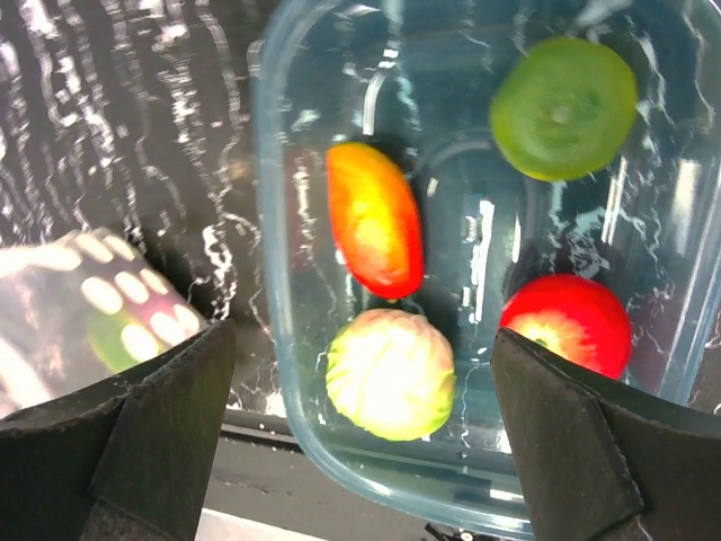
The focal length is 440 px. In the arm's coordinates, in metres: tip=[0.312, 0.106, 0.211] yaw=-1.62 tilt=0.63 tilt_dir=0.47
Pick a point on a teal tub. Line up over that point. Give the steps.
Teal tub: pixel (462, 271)
Going straight down, the gripper lands at: (453, 218)
Offset right in the image ≈ 0.009 m
Offset up in the image ≈ -0.041 m
Image right, in the arm's axes = (cos(yaw), sin(yaw)) = (cos(-1.62), sin(-1.62)) = (-0.049, -0.999)
Image up, in the arm's axes = (-sin(yaw), cos(yaw)) = (0.999, -0.049)
Move = offset right · image right + offset up · image up = 0.009 · (-0.049, -0.999) + (-0.041) · (0.999, -0.049) = (-0.041, -0.007) m
New position = tip + move = (0.312, 0.106) + (-0.041, -0.007) = (0.271, 0.099) m
Distance to move = √((-0.041)² + (-0.007)²) = 0.042 m
Lined up to begin with (within 0.02 m)? 0.042 ≥ 0.02, so no
